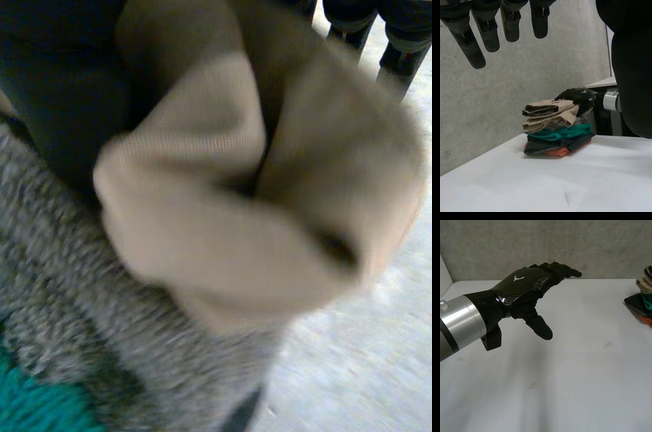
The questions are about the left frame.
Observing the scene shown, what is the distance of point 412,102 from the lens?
48.4 cm

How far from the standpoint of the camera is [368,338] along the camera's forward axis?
50.8 centimetres

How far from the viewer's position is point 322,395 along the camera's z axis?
518mm

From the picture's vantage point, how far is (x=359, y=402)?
0.514m

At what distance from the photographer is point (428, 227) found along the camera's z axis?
0.492m

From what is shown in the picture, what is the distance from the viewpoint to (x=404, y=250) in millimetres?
497

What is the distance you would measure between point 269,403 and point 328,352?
0.386ft

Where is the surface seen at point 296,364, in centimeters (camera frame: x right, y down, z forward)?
(11.8, 21.7, 51.8)

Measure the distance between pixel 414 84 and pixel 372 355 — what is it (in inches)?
15.36

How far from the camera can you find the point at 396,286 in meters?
0.501

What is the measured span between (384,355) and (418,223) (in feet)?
0.649

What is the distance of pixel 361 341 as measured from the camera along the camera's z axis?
0.509 meters

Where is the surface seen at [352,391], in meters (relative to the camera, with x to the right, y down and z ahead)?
(0.201, 0.257, 0.514)

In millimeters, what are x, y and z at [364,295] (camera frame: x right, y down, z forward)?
(213, 115, 505)

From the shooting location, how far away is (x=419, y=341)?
503 millimetres
